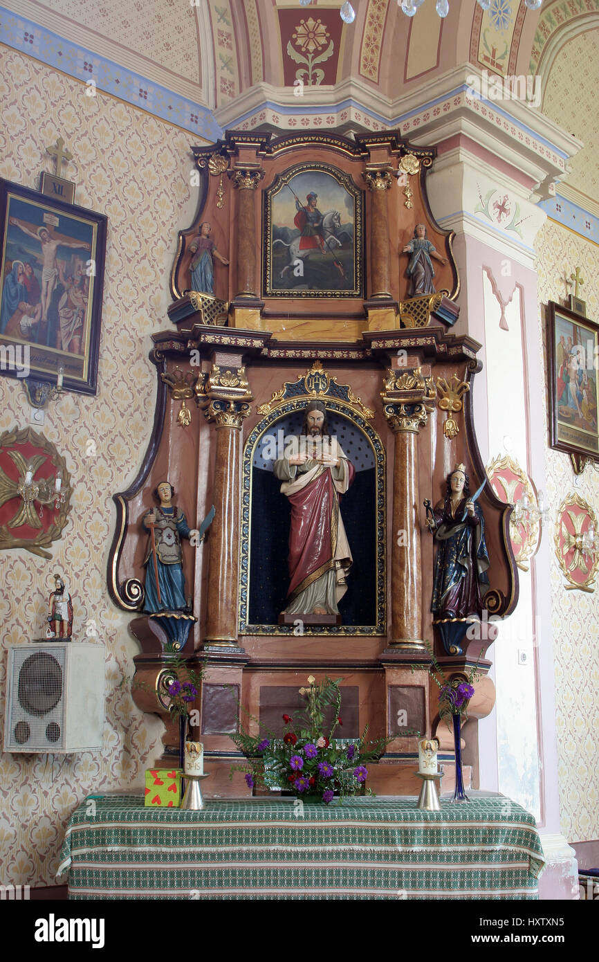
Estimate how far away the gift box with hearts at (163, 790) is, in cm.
653.1
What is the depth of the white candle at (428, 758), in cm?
655.9
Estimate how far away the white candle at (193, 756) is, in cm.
645.3
